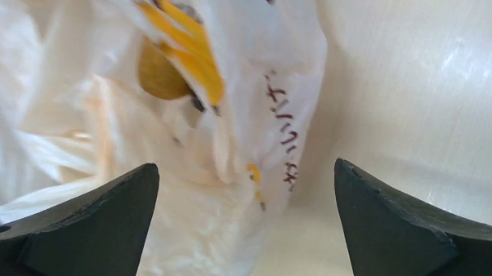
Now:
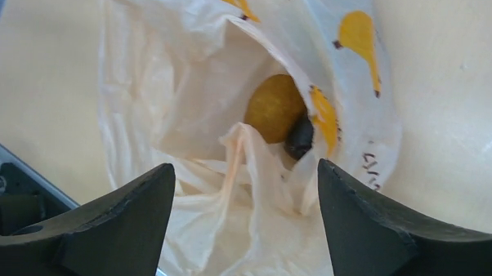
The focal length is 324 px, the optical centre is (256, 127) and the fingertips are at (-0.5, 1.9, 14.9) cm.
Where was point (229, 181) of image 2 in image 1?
[101, 156]
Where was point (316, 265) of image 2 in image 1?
[237, 247]
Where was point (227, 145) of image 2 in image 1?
[87, 109]
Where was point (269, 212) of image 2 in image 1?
[174, 187]
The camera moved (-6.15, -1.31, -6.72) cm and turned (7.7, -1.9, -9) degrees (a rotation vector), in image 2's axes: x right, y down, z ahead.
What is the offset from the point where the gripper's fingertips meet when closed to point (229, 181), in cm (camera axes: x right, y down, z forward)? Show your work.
In image 1: (101, 156)
Lens distortion: small
Without the rotation = (101, 156) rotated by (-7.7, 1.9, 9) degrees = (106, 176)
Parallax in x = 106 − 229 = -123 px
Pixels from centre = 106 − 256 = -150 px
Depth = (focal length × move right − pixels from centre × move ahead) / parallax = (324 × (-6.15) − (-150) × (-6.72)) / (-123) = (-1992.6 − 1008) / (-123) = -3000.6 / (-123) = 24.4 cm
Right of the camera = (x − centre x) × depth / focal length = (229 − 256) × 24.4 / 324 = -2.0 cm
Down from the camera = (y − centre y) × depth / focal length = (181 − 127) × 24.4 / 324 = 4.1 cm
Offset = (right, down, depth) − fingertips = (-2.0, 4.1, 24.4) − (-0.5, 1.9, 14.9) = (-1.5, 2.2, 9.5) cm
Between the fingers? no
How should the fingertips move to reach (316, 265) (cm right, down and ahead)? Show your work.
In image 1: (237, 247)
Lens distortion: small
Without the rotation = (237, 247) rotated by (-7.7, 1.9, 9) degrees = (224, 295)
Parallax in x = 224 − 316 = -92 px
Pixels from centre = 224 − 256 = -32 px
Depth = (focal length × move right − pixels from centre × move ahead) / parallax = (324 × (-6.15) − (-32) × (-6.72)) / (-92) = (-1992.6 − 215.04) / (-92) = -2207.64 / (-92) = 24.0 cm
Right of the camera = (x − centre x) × depth / focal length = (316 − 256) × 24.0 / 324 = 4.4 cm
Down from the camera = (y − centre y) × depth / focal length = (265 − 127) × 24.0 / 324 = 10.2 cm
Offset = (right, down, depth) − fingertips = (4.4, 10.2, 24.0) − (-0.5, 1.9, 14.9) = (4.9, 8.3, 9.1) cm
Between the fingers? no
